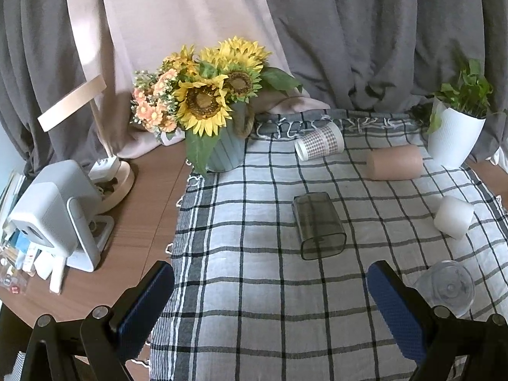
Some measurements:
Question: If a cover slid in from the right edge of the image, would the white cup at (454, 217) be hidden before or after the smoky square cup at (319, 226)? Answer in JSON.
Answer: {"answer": "before"}

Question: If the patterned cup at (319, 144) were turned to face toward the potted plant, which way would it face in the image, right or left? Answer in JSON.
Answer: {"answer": "right"}

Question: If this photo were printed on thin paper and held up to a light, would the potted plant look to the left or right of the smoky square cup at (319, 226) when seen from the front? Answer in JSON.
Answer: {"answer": "right"}

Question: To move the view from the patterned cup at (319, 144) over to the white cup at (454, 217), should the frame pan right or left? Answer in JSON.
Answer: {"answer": "right"}

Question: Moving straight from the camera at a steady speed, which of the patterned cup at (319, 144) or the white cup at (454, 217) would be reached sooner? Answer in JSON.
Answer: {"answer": "the white cup"}

